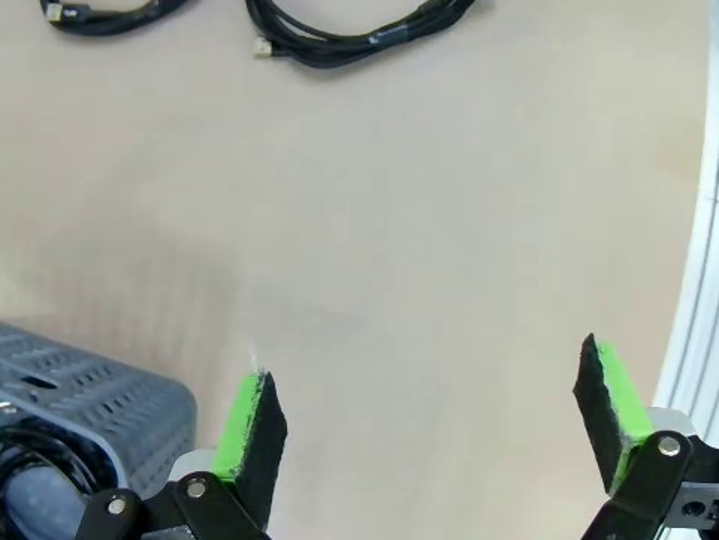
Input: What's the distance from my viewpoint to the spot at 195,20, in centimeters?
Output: Roughly 33.2 cm from the viewpoint.
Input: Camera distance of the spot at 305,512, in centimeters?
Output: 34.9 cm from the camera.
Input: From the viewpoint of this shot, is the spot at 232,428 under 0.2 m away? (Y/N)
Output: Y
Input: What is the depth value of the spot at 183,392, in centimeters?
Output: I'd estimate 33.7 cm.
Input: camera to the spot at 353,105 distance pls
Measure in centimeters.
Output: 33.0 cm or so.
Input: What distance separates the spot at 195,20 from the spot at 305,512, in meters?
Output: 0.346 m
